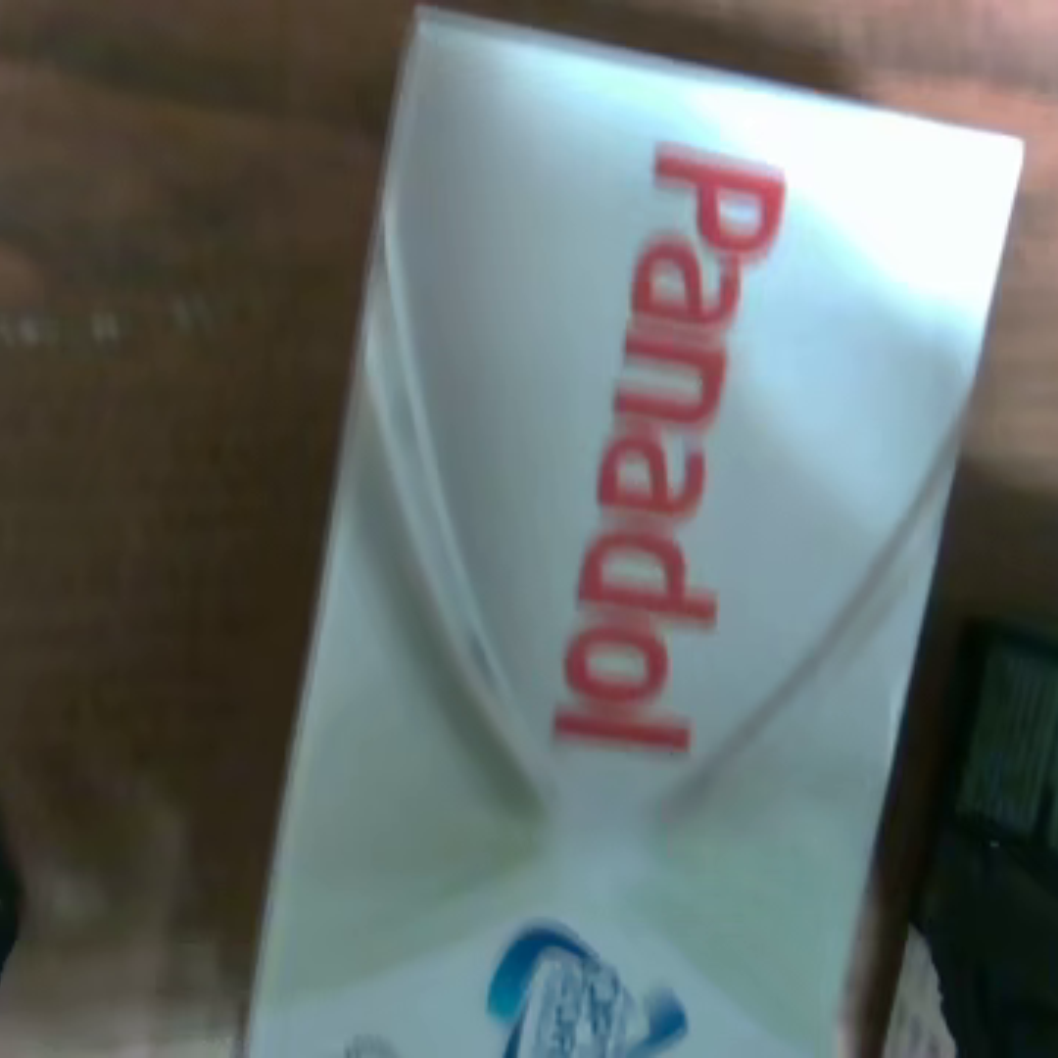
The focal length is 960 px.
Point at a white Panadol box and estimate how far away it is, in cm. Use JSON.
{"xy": [689, 245], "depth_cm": 7.2}
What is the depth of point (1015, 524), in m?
0.11
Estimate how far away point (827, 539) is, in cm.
7.5
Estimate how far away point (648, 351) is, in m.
0.07
